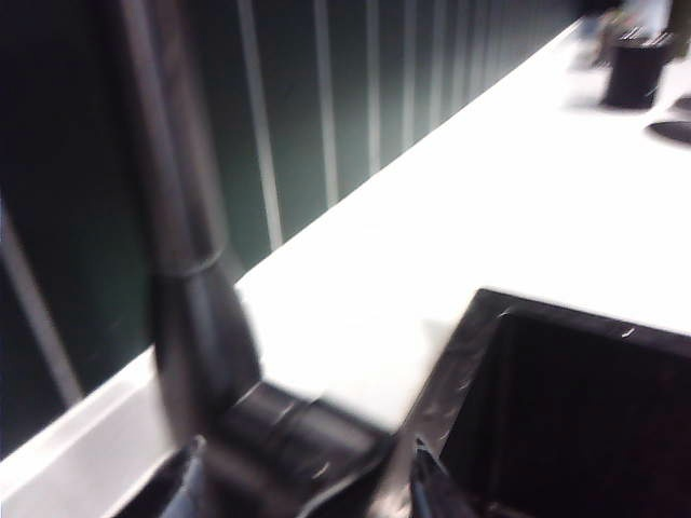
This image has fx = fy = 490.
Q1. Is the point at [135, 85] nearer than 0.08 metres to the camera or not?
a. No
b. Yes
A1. a

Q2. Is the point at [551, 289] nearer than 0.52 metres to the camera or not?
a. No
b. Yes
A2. b

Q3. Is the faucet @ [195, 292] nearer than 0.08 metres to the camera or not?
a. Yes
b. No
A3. b

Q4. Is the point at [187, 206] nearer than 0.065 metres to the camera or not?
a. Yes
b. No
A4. b

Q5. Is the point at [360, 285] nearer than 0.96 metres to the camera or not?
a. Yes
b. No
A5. a

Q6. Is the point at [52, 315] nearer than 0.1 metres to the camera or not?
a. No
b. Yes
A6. a

